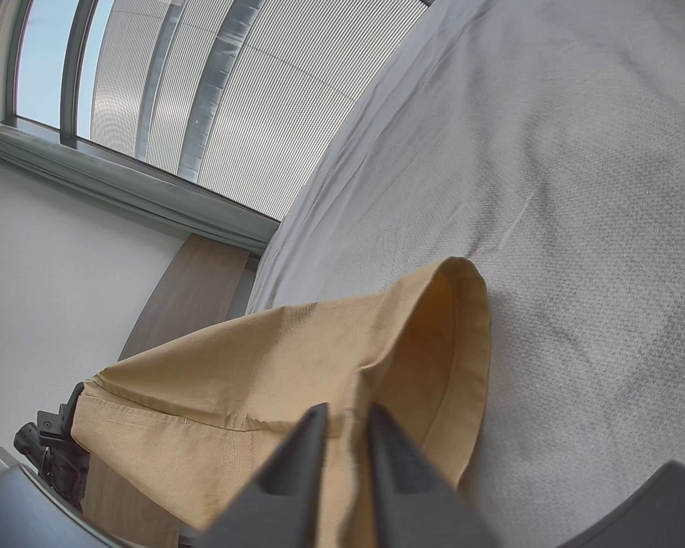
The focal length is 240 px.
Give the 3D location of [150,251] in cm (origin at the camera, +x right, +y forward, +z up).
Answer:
(-112.3, 115.1, 14.1)

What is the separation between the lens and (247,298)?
1.233m

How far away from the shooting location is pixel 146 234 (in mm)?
1194

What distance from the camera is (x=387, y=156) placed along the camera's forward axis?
0.957 ft

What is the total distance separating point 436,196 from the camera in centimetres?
17.3

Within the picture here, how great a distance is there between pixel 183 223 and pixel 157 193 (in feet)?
0.751

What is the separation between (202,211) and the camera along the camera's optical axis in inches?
46.03

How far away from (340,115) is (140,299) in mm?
1329

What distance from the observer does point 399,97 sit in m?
0.352

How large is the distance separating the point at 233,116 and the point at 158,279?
92.9 centimetres

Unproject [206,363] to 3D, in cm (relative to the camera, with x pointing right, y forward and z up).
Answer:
(-13.3, 20.1, -8.6)

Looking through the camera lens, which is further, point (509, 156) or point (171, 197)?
point (171, 197)

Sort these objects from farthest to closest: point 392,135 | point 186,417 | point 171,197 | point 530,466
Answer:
point 171,197
point 392,135
point 186,417
point 530,466

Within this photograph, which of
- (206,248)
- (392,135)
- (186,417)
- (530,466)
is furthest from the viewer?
(206,248)

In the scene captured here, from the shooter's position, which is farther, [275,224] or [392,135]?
[275,224]

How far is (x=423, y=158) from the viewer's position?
21.0cm

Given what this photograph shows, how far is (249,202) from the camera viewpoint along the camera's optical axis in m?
1.312

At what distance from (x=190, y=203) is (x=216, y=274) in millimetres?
415

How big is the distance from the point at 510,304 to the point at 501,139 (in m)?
0.112

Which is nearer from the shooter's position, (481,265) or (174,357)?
(481,265)

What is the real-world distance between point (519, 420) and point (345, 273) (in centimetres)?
22.0

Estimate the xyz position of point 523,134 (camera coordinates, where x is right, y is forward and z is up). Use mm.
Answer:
(112, 111, 88)

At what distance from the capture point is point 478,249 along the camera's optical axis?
0.401 ft
